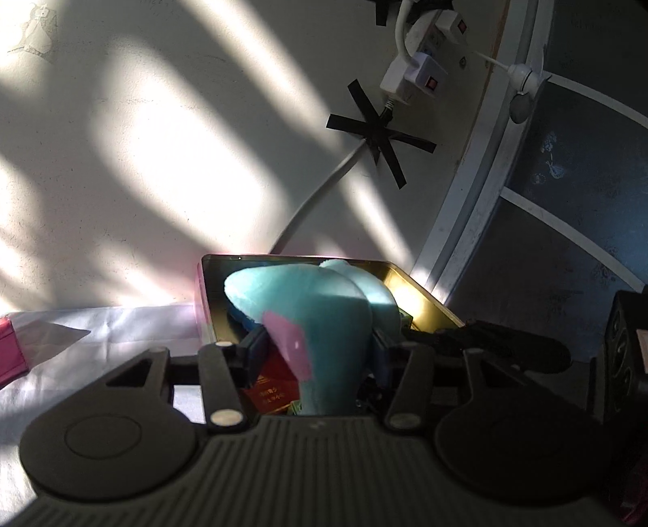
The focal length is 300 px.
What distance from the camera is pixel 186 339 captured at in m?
0.304

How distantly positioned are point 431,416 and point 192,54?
313 millimetres

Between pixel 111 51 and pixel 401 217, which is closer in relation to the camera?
pixel 111 51

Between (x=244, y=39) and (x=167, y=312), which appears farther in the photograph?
(x=167, y=312)

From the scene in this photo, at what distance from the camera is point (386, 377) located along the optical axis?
10.4 cm

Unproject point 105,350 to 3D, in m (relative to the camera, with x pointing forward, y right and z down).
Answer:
(0.243, -0.214, 0.091)

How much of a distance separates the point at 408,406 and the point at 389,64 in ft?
1.342

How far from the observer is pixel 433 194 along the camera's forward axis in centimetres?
54.3

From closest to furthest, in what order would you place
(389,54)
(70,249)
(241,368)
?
(241,368) < (70,249) < (389,54)

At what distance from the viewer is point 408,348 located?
104 millimetres

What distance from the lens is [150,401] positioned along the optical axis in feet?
0.197

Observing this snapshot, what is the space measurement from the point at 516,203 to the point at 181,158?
578 millimetres

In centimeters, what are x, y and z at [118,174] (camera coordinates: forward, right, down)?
(24.1, -19.3, -8.4)

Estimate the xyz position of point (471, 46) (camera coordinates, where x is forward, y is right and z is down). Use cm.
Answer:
(38.7, 28.0, -38.3)

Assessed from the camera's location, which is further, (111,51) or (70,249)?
(70,249)

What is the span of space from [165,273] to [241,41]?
272mm

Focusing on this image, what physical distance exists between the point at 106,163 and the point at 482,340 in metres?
0.346

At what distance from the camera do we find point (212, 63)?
0.233 meters

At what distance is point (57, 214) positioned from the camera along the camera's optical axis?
0.718 ft

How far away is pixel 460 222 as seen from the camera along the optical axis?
22.37 inches

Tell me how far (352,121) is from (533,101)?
267 mm

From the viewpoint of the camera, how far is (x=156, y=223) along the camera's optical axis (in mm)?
293

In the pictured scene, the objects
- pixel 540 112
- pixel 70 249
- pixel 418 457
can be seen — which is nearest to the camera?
pixel 418 457
